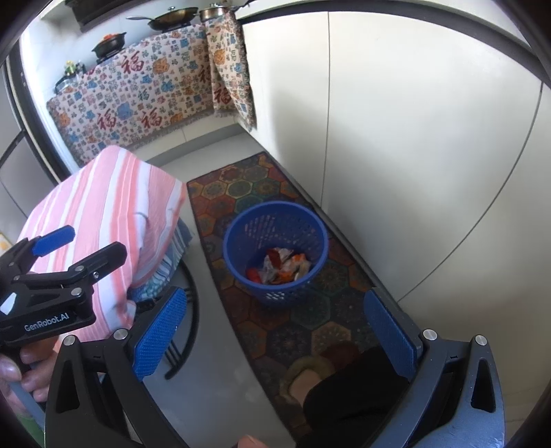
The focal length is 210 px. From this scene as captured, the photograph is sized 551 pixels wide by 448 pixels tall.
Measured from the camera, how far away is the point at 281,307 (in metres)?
0.615

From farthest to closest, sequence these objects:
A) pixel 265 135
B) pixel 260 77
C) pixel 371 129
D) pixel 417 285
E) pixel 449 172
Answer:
1. pixel 265 135
2. pixel 260 77
3. pixel 417 285
4. pixel 371 129
5. pixel 449 172

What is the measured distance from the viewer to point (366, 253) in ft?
1.855

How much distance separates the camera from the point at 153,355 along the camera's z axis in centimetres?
6.6

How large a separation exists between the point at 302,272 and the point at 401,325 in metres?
0.563

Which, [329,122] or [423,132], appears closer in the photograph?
[423,132]

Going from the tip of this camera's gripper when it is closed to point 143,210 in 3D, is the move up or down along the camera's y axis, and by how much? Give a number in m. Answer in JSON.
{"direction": "up", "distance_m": 0.067}

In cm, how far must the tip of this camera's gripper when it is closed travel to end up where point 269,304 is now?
48.9

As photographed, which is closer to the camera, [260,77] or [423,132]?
[423,132]

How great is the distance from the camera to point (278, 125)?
2.416ft

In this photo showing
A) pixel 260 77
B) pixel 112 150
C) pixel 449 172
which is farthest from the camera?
pixel 260 77

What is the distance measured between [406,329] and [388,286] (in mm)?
538

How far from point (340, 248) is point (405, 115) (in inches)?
21.26

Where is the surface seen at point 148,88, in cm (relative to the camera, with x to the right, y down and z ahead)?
(-63.3, -71.2, 77.1)

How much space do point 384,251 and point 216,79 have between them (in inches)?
41.97

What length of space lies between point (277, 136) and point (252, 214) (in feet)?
1.330

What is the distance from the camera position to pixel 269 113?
2.482 ft

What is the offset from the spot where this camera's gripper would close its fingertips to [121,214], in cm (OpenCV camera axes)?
(-25.3, -5.8, 16.1)

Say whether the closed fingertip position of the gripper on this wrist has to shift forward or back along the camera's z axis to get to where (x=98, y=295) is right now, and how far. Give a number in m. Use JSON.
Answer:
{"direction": "forward", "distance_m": 0.079}

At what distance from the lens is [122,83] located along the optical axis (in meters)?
0.672

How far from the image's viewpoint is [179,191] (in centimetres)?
49.3

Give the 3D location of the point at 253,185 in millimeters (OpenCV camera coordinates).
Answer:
(-91, -195, 974)

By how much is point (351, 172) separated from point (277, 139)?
0.427 metres

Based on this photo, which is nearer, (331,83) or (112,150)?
(331,83)

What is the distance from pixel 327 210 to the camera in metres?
0.690

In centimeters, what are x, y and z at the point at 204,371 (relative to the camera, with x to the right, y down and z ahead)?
(-21.7, 45.7, 54.1)

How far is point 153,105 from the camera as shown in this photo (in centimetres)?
85.6
